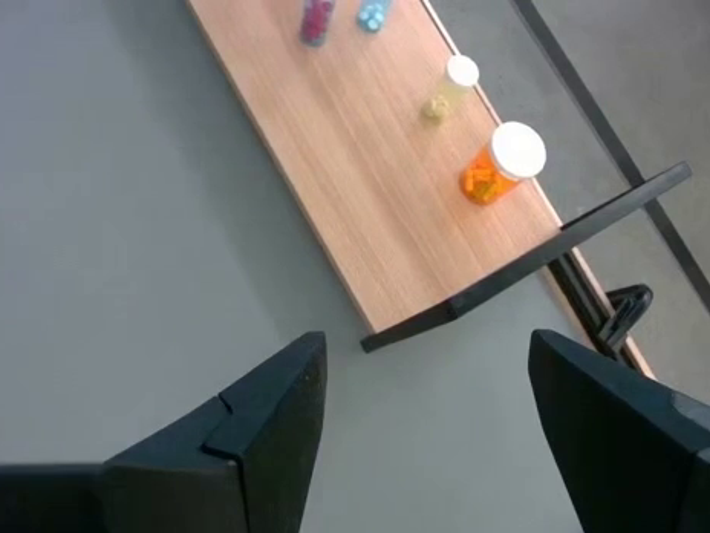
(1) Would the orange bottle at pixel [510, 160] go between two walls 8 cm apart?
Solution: Yes.
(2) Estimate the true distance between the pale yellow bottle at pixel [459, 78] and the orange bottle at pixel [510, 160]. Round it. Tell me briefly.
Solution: approx 7 cm
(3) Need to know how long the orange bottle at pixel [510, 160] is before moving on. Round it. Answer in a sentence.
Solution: I'd guess 7 cm.
